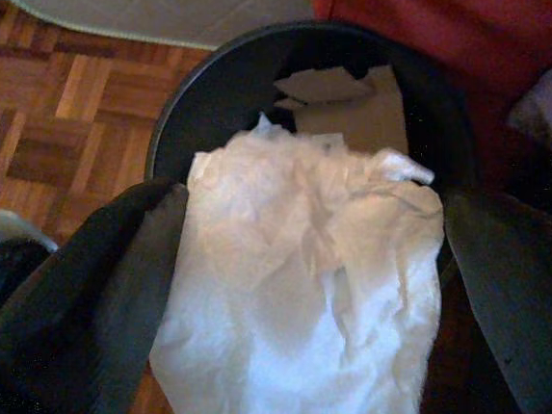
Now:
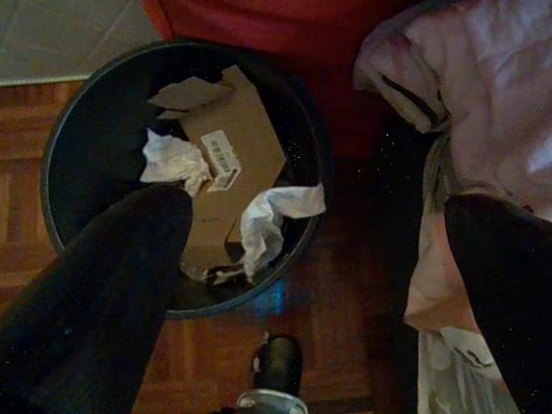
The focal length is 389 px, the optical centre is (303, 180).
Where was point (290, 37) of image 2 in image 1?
[472, 46]
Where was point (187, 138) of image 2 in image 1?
[296, 132]
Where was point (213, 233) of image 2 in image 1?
hidden
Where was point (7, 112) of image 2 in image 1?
[119, 64]
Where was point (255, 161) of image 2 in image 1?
hidden
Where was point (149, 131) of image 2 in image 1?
[262, 115]
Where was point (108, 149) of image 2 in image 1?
[219, 124]
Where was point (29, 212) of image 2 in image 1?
[112, 166]
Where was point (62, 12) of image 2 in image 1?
out of view
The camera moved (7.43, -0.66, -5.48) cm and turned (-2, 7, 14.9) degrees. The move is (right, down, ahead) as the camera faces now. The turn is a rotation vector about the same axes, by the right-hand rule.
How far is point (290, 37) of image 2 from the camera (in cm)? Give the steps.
In image 1: (472, 46)
Lens distortion: small
Without the rotation = (472, 46) rotated by (2, -7, -14.9) degrees = (380, 4)
Shift in x = 380 - 290 = 90 px
Pixels from centre = 380 - 303 = 77 px
Depth = (focal length * move right - pixels from centre * move ahead) / shift = (389 * 7.43 - 77 * (-5.48)) / 90 = (2890.27 - (-421.96)) / 90 = 3312.23 / 90 = 36.8 cm
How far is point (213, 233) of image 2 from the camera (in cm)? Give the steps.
In image 1: hidden, so can't triangulate
Estimated depth ~ 42.8 cm
